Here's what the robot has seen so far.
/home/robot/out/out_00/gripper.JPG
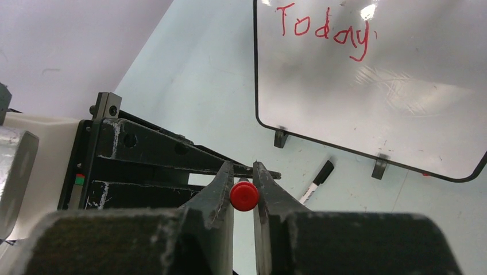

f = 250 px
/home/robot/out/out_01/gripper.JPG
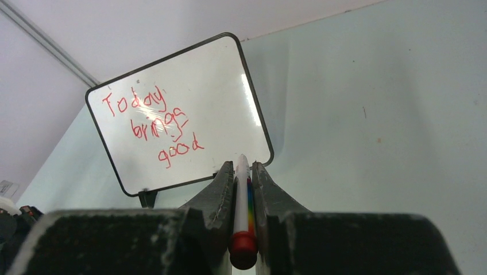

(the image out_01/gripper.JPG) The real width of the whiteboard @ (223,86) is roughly 0.207 m.
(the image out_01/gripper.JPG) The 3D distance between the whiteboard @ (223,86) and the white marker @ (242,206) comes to 0.300 m.
